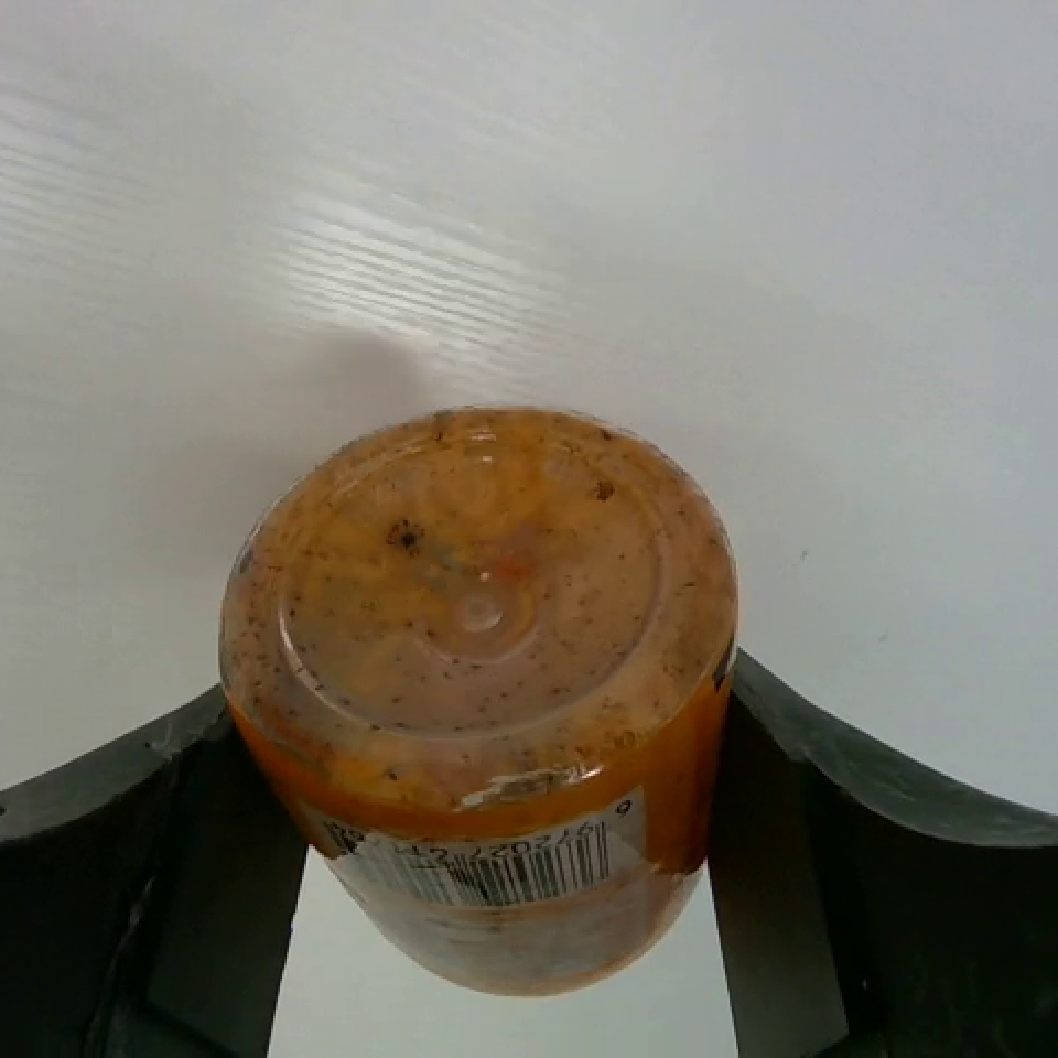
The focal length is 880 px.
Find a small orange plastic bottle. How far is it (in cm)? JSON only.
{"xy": [481, 662], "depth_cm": 10.0}
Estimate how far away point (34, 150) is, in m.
0.15
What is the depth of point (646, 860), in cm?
11.2
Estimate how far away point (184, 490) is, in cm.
17.3
